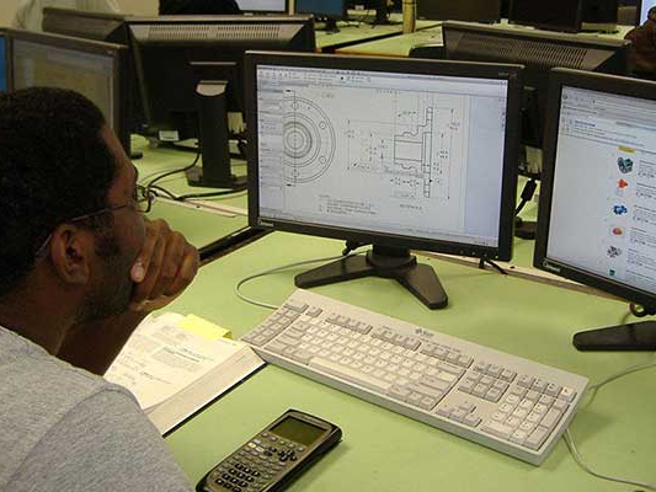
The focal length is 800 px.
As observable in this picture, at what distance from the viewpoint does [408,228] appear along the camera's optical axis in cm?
157

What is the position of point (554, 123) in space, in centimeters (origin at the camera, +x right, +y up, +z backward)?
(39, 21, -137)

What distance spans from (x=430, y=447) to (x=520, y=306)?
1.66 feet

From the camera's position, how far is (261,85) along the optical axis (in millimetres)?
1593

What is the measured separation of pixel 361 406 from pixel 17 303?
0.56 metres

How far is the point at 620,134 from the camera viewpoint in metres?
1.28

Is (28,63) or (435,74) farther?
(28,63)

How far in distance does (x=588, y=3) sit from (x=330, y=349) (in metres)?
3.95

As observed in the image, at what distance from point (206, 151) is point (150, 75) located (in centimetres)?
28

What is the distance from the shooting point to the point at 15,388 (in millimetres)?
766

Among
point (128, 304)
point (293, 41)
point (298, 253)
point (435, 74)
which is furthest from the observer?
point (293, 41)

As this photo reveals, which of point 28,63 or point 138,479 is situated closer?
point 138,479

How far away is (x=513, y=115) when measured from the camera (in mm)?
1419

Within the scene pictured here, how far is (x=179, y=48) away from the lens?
7.41 feet

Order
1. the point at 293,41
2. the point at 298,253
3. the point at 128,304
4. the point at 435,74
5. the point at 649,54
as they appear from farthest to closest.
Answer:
the point at 649,54
the point at 293,41
the point at 298,253
the point at 435,74
the point at 128,304

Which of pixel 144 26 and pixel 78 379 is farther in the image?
pixel 144 26

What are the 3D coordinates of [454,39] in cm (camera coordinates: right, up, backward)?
(32, 51, -200)

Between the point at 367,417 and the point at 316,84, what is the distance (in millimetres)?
669

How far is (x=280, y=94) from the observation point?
159 centimetres

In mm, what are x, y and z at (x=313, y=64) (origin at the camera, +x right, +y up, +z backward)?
(-28, 346, -1533)

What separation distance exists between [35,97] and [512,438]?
2.48 feet

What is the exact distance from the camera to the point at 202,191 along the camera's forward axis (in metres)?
2.27

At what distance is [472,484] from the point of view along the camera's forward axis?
3.48 feet
